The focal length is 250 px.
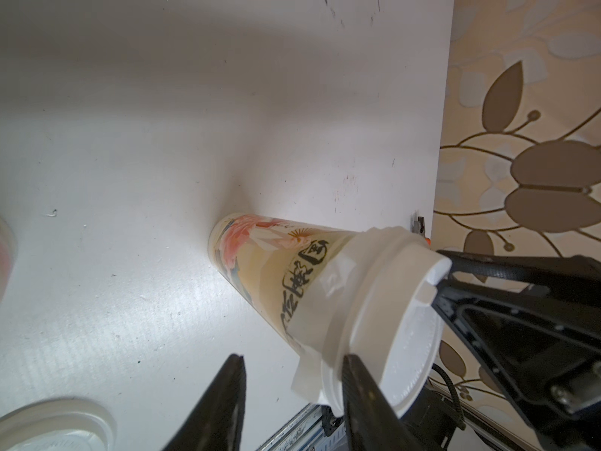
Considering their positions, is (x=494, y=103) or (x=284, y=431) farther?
(x=494, y=103)

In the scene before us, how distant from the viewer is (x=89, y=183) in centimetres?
16.8

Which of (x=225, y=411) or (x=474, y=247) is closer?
(x=225, y=411)

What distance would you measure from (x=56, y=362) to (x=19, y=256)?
7.6cm

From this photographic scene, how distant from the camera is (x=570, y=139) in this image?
0.428 m

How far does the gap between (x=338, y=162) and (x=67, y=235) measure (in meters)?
0.272

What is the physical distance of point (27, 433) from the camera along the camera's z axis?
0.160 meters

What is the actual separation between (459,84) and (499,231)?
0.294 m

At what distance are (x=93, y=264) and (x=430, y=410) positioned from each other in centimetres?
44.9

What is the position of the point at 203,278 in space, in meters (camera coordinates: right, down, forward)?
(-0.091, 0.046, 0.234)

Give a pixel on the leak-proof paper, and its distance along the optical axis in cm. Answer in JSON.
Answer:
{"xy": [329, 282], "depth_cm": 11.1}

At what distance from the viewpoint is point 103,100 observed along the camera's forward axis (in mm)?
165

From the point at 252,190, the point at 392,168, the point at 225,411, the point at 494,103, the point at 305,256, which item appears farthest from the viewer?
the point at 494,103

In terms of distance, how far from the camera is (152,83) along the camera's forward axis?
0.181 meters

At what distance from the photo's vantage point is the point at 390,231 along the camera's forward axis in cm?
11.9

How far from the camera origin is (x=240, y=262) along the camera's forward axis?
17.1cm

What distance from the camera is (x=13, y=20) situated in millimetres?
134

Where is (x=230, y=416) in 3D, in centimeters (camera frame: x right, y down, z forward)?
(-2.1, 5.3, 7.4)
